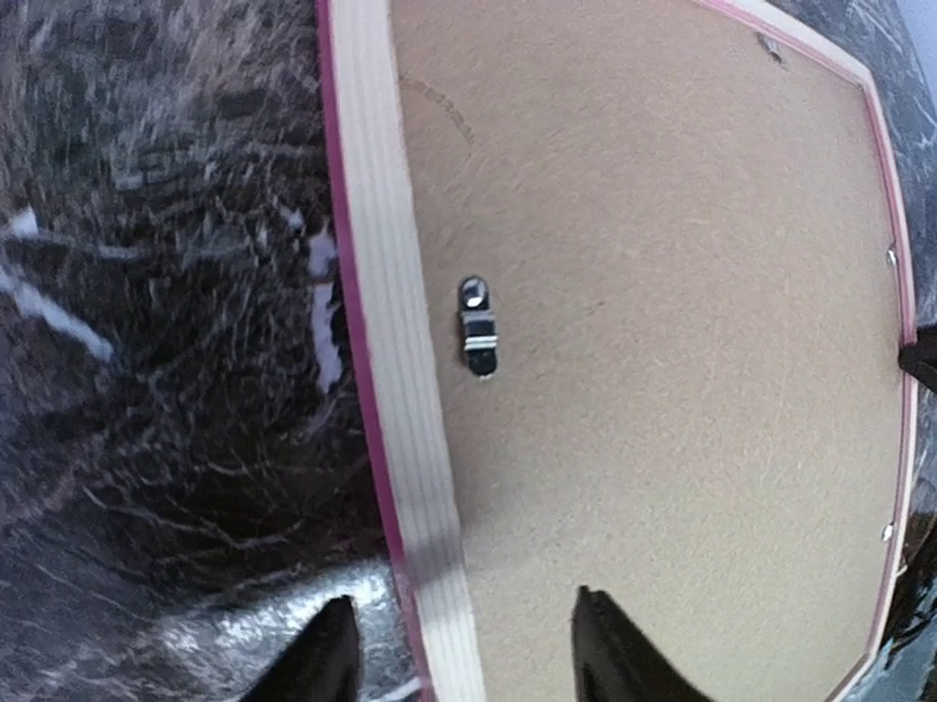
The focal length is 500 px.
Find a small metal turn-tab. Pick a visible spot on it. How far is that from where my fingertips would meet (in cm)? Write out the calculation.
Where the fingertips would meet: at (467, 618), depth: about 9.2 cm
Small metal turn-tab: at (479, 332), depth: about 13.3 cm
Ahead = object depth - fingertip depth = 13.3 - 9.2 = 4.1 cm
Right of the fingertips: about 0.4 cm
Down from the fingertips: about -5.9 cm
Distance = sqrt(ahead^2 + right^2 + down^2) = sqrt(4.1^2 + 0.4^2 + (-5.9)^2) = 7.2 cm
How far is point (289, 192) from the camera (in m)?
0.113
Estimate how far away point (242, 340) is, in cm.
11.0
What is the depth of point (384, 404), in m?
0.120
